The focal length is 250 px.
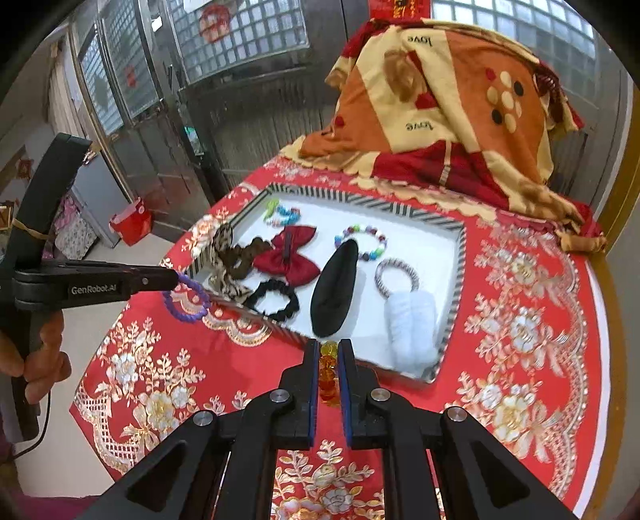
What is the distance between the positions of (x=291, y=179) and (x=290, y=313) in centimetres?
33.1

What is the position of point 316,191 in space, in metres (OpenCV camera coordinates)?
(-0.006, -0.112, 0.396)

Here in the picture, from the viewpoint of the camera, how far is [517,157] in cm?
35.9

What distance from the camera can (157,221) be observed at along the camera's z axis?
2.074 m

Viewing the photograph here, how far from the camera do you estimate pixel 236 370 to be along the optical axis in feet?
0.802

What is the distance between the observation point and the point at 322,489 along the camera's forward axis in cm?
15.1

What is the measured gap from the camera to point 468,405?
182 mm

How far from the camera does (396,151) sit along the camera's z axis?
18.68 inches

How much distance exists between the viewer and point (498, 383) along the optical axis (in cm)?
18.8

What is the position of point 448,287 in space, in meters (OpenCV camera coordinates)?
(0.158, 0.031, 0.273)

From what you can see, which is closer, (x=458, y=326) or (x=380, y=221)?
(x=458, y=326)

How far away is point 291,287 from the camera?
296mm

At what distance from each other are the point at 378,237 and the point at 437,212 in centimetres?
13.0

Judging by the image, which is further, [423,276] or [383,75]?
[383,75]

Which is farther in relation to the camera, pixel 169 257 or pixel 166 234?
pixel 166 234

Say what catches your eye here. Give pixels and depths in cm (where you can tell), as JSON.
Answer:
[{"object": "bench", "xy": [521, 320], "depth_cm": 22.9}, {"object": "purple bracelet", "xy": [187, 299]}]

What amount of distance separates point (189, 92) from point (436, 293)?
1.249 metres

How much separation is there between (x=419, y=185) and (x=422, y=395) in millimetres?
362
